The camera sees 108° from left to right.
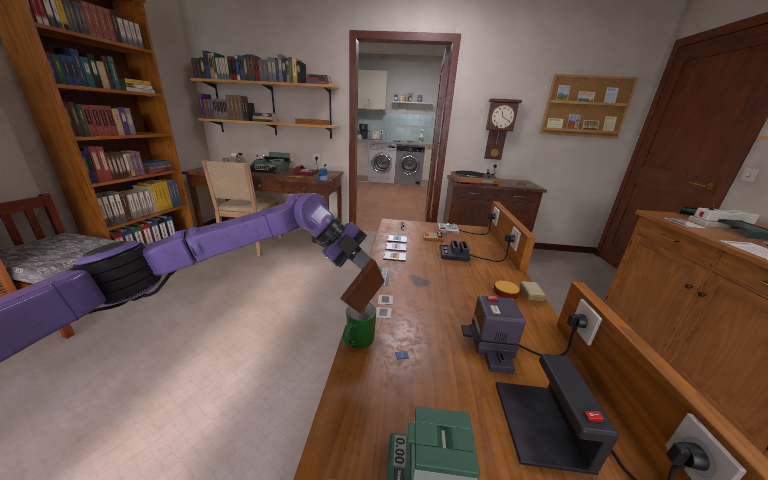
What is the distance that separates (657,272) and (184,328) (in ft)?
10.005

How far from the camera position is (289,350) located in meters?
1.742

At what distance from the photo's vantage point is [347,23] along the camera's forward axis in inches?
107.26

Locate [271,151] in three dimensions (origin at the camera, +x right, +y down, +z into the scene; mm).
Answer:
(-1302, -1024, 3273)

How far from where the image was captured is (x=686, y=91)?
238.8 cm

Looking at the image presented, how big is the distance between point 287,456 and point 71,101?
9.331ft

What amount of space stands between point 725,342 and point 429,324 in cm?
162.0

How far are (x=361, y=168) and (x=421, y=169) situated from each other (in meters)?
1.332

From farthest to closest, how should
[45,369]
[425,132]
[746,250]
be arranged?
[425,132] > [45,369] > [746,250]

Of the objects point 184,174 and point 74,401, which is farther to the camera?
point 184,174

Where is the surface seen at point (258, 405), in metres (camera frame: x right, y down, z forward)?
(-0.623, 0.822, 1.405)

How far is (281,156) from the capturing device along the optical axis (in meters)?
3.147

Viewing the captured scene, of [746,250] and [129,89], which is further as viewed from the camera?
[129,89]

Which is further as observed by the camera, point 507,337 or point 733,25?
point 733,25

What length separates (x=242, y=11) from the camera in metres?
2.771

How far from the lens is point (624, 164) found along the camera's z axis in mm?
2960

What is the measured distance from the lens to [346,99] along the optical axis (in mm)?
2983

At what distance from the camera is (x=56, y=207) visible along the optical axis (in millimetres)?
2093

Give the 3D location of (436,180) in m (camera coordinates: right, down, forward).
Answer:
(0.594, -0.674, 3.203)

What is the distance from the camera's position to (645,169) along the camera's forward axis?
2.724 metres

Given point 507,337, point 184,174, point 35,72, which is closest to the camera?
point 507,337

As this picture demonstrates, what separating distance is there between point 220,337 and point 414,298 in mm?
1491

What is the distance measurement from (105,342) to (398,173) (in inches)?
213.76
